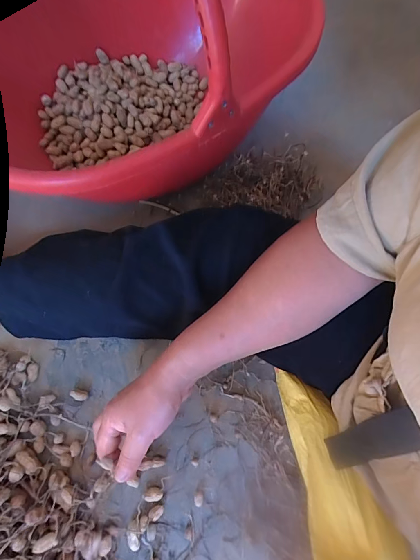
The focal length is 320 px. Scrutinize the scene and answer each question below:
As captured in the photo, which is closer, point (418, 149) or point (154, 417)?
point (418, 149)

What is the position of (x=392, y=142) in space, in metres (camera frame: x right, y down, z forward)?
(0.138, -0.104, 0.240)

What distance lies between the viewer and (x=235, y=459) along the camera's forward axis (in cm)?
40.6

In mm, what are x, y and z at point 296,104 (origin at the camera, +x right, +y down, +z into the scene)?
(171, -349, 633)

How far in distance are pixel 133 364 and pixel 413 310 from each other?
349 mm

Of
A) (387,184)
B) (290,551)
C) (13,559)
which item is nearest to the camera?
(387,184)

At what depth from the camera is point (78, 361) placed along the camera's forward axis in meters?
0.441

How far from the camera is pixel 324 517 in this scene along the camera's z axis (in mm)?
340

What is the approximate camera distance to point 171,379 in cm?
29.6

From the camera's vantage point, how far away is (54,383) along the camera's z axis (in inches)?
16.97

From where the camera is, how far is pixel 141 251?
0.349 meters

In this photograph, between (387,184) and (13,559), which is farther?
(13,559)

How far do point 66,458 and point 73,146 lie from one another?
1.430ft

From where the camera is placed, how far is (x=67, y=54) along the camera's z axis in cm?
66.7

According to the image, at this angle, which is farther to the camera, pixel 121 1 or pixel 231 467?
pixel 121 1

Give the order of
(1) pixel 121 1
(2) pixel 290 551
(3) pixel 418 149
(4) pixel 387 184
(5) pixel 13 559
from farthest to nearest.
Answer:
(1) pixel 121 1, (2) pixel 290 551, (5) pixel 13 559, (4) pixel 387 184, (3) pixel 418 149

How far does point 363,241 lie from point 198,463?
330 millimetres

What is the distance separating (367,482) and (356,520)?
3.6cm

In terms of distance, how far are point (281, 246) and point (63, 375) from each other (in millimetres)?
340

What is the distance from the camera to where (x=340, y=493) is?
13.25 inches

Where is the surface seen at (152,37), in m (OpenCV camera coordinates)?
(-0.106, -0.446, 0.586)

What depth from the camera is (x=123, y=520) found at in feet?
1.242

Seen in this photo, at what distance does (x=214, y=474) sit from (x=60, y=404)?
215mm
